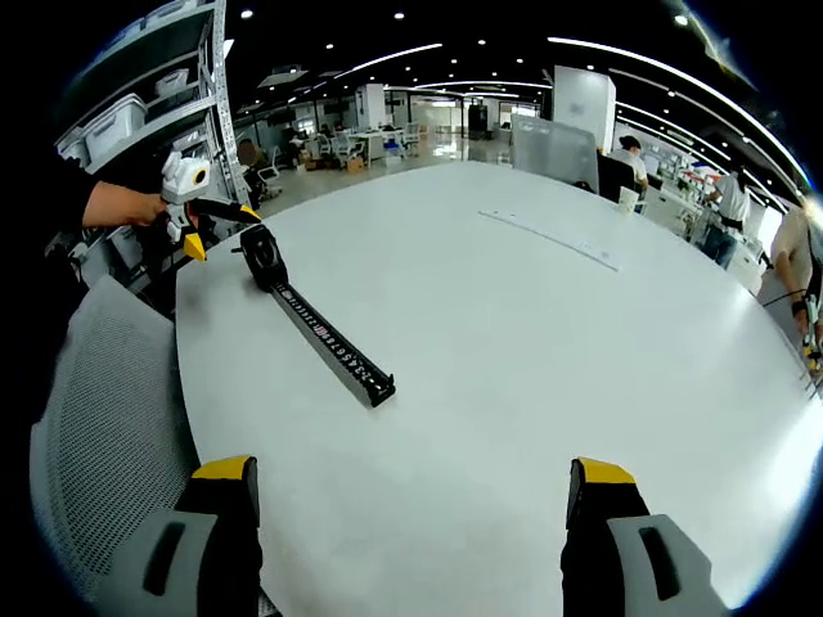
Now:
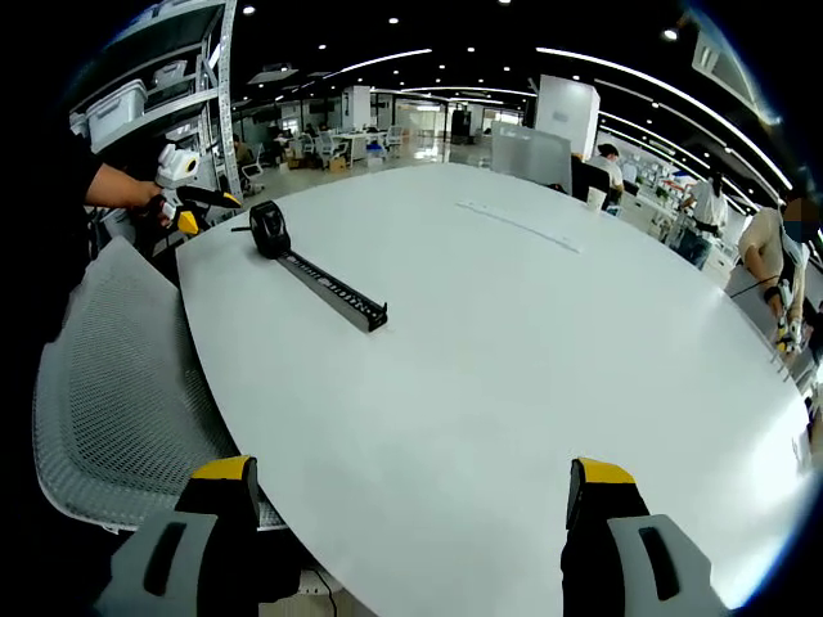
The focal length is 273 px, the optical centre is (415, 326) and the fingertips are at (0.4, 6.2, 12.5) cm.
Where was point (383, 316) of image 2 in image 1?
[389, 385]
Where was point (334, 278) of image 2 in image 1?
[332, 327]
